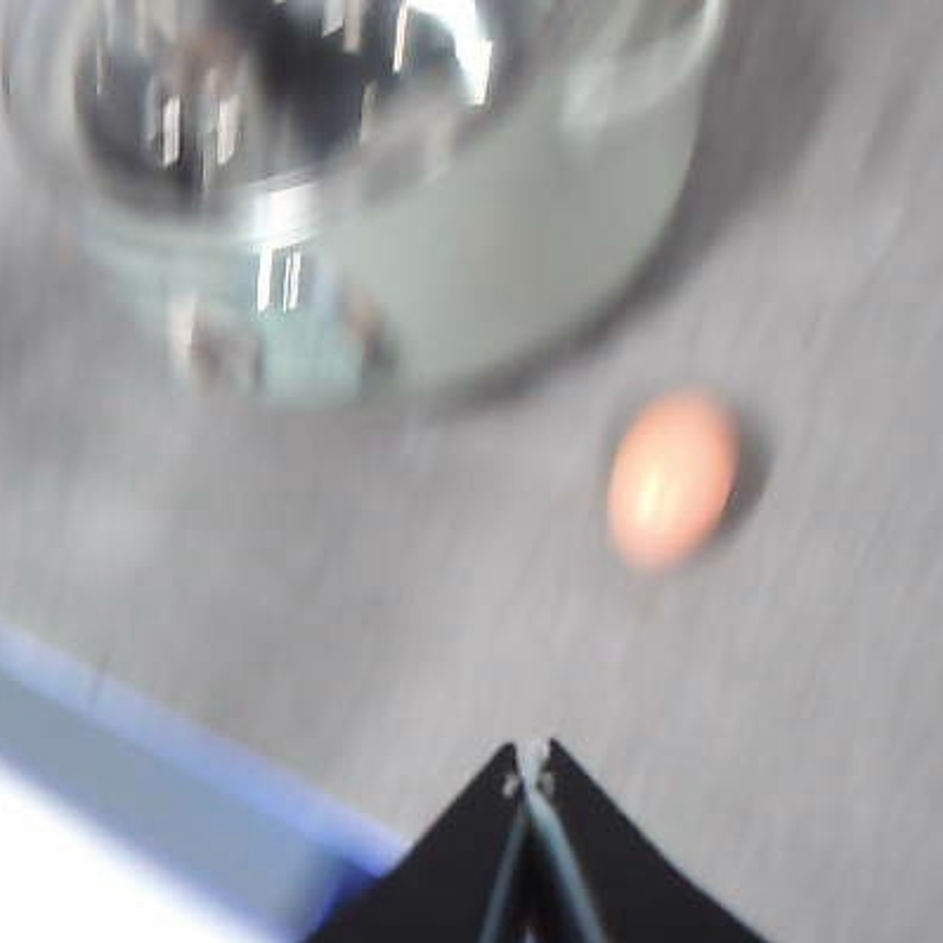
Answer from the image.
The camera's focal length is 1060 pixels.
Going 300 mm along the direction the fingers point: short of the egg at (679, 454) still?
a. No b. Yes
a.

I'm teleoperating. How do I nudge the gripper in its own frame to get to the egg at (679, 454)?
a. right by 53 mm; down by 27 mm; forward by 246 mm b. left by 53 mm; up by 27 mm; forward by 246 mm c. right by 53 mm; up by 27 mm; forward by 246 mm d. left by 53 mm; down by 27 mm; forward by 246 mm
a.

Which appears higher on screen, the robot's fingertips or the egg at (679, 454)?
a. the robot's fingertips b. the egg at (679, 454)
b.

